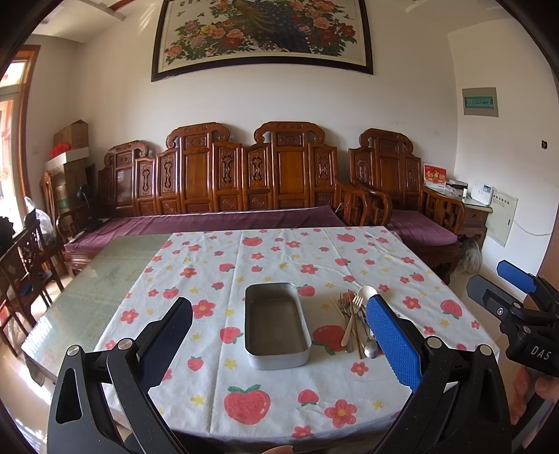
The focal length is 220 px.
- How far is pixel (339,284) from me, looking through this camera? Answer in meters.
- About 0.59 meters.
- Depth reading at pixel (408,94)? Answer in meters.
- About 1.32 meters.
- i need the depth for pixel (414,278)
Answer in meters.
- About 0.59 meters.
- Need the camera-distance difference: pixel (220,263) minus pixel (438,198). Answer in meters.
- About -0.61 meters.
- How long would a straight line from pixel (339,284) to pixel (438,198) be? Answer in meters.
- About 1.35 meters.
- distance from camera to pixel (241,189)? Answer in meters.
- About 1.51 meters.
